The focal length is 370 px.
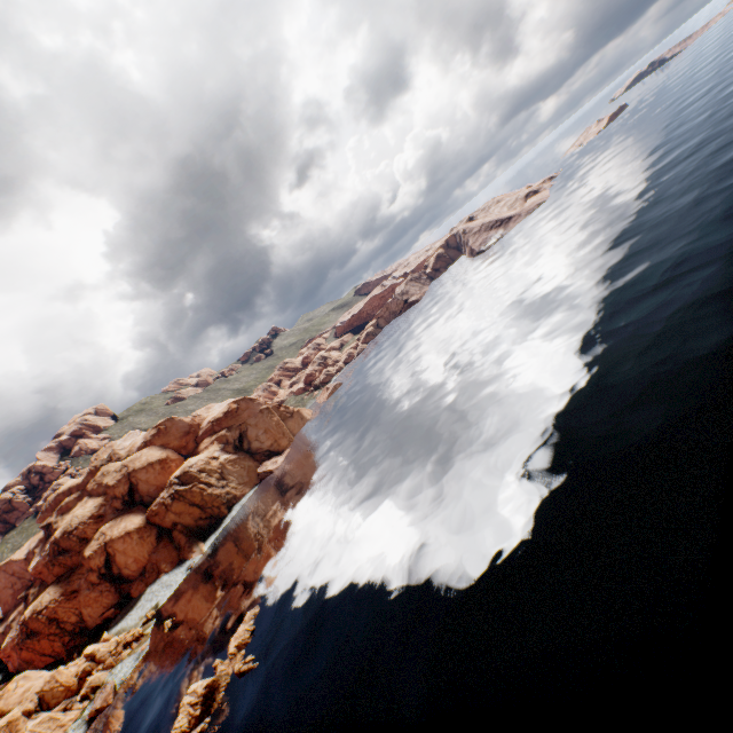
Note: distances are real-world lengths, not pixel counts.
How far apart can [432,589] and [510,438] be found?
1636 centimetres

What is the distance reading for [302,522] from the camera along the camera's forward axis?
2224 inches

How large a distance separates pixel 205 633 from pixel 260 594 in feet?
34.8

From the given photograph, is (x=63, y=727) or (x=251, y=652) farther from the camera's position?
(x=63, y=727)

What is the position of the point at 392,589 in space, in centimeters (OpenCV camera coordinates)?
(229, 1979, 3256)

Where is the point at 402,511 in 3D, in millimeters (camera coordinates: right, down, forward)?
(4005, 16084, 40688)

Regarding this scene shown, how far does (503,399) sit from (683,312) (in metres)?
18.9

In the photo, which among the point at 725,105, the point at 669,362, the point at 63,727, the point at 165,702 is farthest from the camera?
the point at 725,105

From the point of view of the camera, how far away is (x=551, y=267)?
68.9m

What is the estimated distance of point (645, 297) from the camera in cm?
4066

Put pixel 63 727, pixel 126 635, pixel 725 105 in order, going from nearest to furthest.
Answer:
pixel 63 727
pixel 126 635
pixel 725 105

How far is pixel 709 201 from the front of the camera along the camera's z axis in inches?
1868

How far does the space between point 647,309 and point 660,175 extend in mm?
47175

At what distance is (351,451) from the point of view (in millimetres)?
66000

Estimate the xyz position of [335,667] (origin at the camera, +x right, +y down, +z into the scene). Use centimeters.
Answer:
(-259, 2472, 3014)

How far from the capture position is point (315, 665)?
31719 mm

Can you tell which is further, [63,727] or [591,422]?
[63,727]

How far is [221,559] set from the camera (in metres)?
68.8

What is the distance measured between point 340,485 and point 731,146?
261 feet

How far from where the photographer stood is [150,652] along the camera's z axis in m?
58.0

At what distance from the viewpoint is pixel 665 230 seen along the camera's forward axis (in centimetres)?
4928

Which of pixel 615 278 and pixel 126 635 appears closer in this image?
pixel 615 278

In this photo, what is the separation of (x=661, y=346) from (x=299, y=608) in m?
44.4
